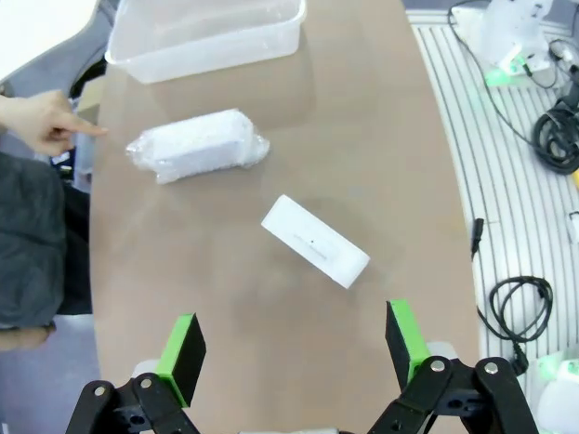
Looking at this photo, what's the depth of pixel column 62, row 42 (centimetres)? About 62.8 cm.
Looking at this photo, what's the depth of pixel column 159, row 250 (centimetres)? About 48.9 cm.
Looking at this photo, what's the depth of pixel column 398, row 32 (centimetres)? About 52.0 cm.
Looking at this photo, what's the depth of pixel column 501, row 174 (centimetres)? About 58.5 cm.
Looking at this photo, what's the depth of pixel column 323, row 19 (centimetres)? About 53.9 cm.
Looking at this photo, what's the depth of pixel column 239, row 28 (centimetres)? About 54.8 cm.
